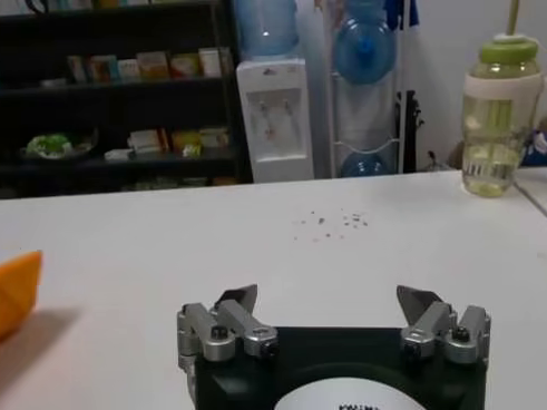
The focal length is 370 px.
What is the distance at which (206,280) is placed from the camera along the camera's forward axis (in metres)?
0.489

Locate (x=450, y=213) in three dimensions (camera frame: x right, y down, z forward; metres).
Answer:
(0.277, 0.013, 0.543)

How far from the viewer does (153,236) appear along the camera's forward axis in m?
0.603

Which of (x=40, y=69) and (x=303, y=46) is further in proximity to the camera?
(x=40, y=69)

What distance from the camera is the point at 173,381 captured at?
1.176 ft

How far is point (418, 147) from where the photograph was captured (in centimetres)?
201.3

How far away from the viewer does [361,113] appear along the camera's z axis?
197.3 centimetres

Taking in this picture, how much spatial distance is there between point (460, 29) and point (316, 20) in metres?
0.717

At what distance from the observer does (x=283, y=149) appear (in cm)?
174.3

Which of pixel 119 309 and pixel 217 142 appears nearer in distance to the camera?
pixel 119 309

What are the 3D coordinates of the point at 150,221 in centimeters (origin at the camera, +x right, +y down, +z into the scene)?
(-20.8, 2.8, 64.9)

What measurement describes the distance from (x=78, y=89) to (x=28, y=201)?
1.238 meters

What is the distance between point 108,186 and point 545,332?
2.286 meters

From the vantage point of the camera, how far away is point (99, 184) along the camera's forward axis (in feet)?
7.365

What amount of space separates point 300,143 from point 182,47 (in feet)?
2.688

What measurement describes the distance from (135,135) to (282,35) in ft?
3.131

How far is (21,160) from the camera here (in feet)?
6.918

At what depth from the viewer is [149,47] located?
194.8 cm

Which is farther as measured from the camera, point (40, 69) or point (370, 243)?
point (40, 69)

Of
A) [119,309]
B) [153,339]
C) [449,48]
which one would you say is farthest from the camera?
[449,48]

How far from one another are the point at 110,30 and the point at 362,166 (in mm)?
1448

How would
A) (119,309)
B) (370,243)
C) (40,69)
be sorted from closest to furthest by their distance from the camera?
(119,309) → (370,243) → (40,69)

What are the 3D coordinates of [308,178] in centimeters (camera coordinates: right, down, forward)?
(17.3, -12.7, 177.7)
